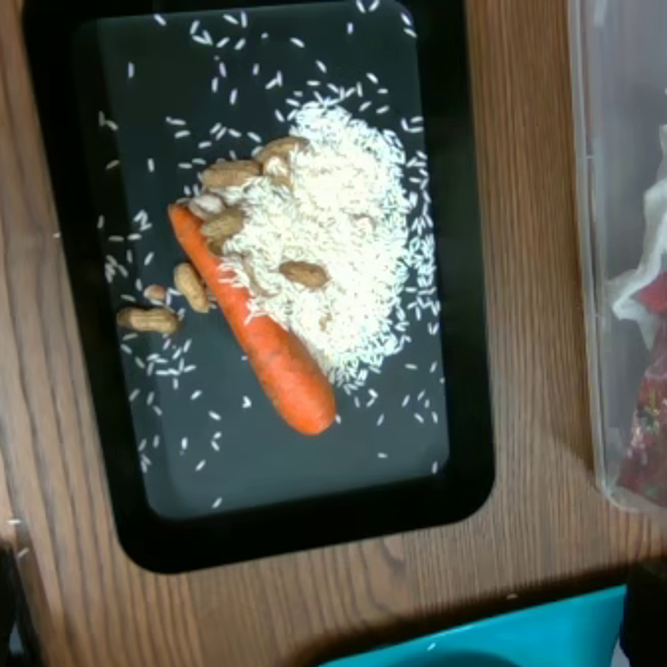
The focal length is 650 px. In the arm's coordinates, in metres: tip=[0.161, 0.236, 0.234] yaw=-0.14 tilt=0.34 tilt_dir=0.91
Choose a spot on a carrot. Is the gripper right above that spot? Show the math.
Carrot: at (289, 375)
Going straight down, the gripper lands at: (236, 350)
Error right in the picture ≈ 0.024 m
Error up in the picture ≈ -0.009 m
Picture right, in the arm's axes = (cos(yaw), sin(yaw)) = (cos(-0.14), sin(-0.14)) = (0.990, -0.140)
Picture up, in the arm's axes = (-sin(yaw), cos(yaw)) = (0.140, 0.990)
Move = error right × picture right + error up × picture up = 0.024 × (0.990, -0.140) + (-0.009) × (0.140, 0.990) = (0.022, -0.012) m
Goal = tip + move = (0.161, 0.236) + (0.022, -0.012) = (0.183, 0.224) m
Length of the move = √(0.022² + (-0.012)²) = 0.025 m
Lined up (within 0.02 m)? 0.025 ≥ 0.02, so no
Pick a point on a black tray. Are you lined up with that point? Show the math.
Black tray: at (285, 491)
Going straight down, the gripper lands at: (236, 350)
Error right in the picture ≈ 0.026 m
Error up in the picture ≈ -0.078 m
Picture right, in the arm's axes = (cos(yaw), sin(yaw)) = (cos(-0.14), sin(-0.14)) = (0.990, -0.140)
Picture up, in the arm's axes = (-sin(yaw), cos(yaw)) = (0.140, 0.990)
Move = error right × picture right + error up × picture up = 0.026 × (0.990, -0.140) + (-0.078) × (0.140, 0.990) = (0.015, -0.081) m
Goal = tip + move = (0.161, 0.236) + (0.015, -0.081) = (0.176, 0.155) m
Length of the move = √(0.015² + (-0.081)²) = 0.082 m
Lined up (within 0.02 m)? 0.082 ≥ 0.02, so no
